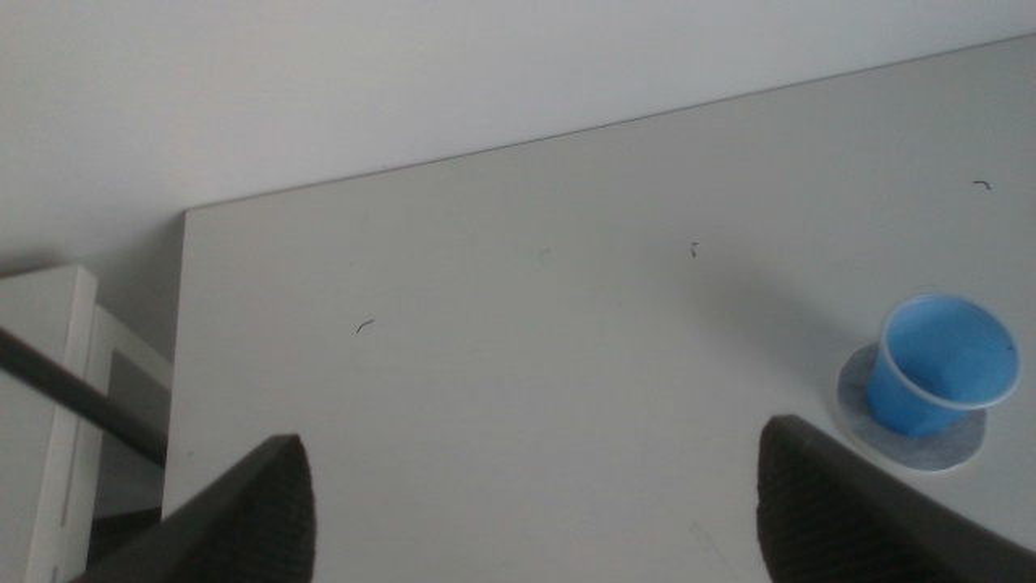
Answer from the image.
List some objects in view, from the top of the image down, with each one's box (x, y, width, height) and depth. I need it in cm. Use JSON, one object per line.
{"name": "white cabinet", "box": [0, 266, 172, 317], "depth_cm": 52.3}
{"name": "blue plastic cup", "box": [866, 295, 154, 141], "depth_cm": 44.1}
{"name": "black pole", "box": [0, 327, 167, 139], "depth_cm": 49.2}
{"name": "gray round coaster", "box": [837, 343, 149, 128], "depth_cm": 44.8}

